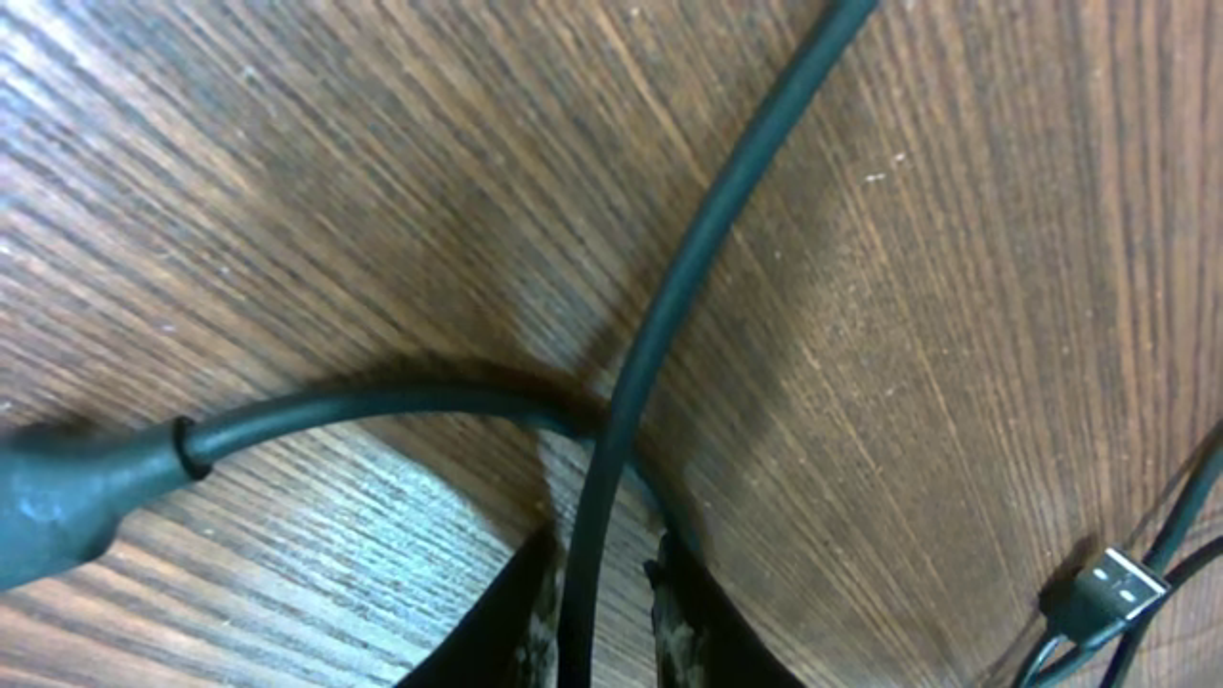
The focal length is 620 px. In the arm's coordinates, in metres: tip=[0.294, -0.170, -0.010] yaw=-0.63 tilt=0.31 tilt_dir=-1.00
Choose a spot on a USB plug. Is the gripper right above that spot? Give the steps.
USB plug: pixel (1107, 587)
Where the gripper would land: (598, 542)
Gap right in the picture: about 0.127 m
Gap up in the picture: about -0.051 m
Picture right, in the arm's axes = (cos(yaw), sin(yaw)) = (cos(-0.63), sin(-0.63)) = (0.808, -0.589)
Picture up, in the arm's axes = (-sin(yaw), cos(yaw)) = (0.589, 0.808)
Move = gap right * picture right + gap up * picture up = 0.127 * (0.808, -0.589) + (-0.051) * (0.589, 0.808) = (0.073, -0.116) m
Goal = tip + move = (0.294, -0.170) + (0.073, -0.116) = (0.367, -0.286) m
Distance to move = sqrt(0.073^2 + (-0.116)^2) = 0.137 m
Lined up (within 0.02 m)? 0.137 >= 0.02, so no
